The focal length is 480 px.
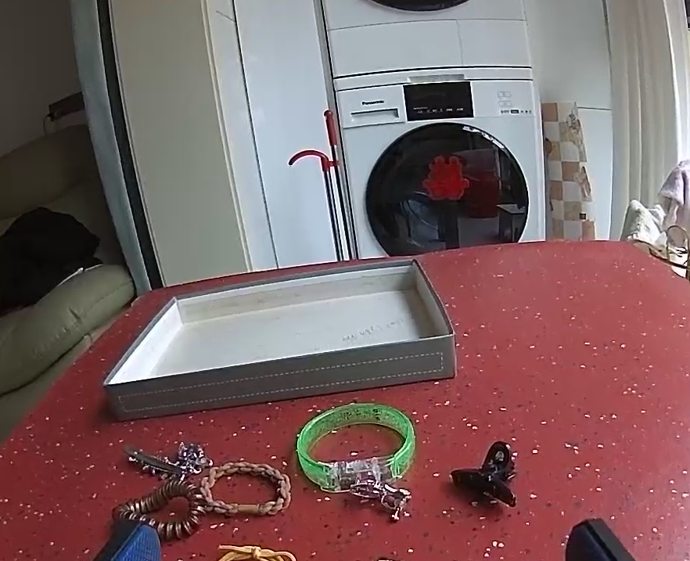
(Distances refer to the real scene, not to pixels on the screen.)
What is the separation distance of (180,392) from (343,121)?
1.160 meters

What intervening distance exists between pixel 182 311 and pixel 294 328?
0.522 feet

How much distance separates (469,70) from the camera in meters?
1.290

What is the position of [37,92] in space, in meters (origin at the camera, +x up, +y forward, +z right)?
(0.992, 1.852, -1.444)

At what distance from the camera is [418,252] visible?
4.874 feet

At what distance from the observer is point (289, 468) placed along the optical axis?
28.5 cm

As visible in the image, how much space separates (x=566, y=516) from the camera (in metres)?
0.210

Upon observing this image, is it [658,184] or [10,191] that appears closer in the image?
[658,184]

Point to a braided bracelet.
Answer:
[247,488]

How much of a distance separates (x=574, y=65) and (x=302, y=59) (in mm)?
890

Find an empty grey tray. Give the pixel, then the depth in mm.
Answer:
[281, 379], 355 mm

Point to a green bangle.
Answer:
(355, 441)

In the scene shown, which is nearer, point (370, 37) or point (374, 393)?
point (374, 393)

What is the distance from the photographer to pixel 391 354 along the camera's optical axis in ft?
1.148

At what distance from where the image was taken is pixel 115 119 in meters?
1.144

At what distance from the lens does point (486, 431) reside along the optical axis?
291 mm

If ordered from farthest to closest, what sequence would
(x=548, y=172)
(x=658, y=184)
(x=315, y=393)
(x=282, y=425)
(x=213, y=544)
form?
(x=548, y=172)
(x=658, y=184)
(x=315, y=393)
(x=282, y=425)
(x=213, y=544)

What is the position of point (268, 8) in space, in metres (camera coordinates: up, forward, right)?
(0.850, 1.297, -0.231)

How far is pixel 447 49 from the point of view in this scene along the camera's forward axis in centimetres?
127.6

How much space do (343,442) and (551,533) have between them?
5.82 inches
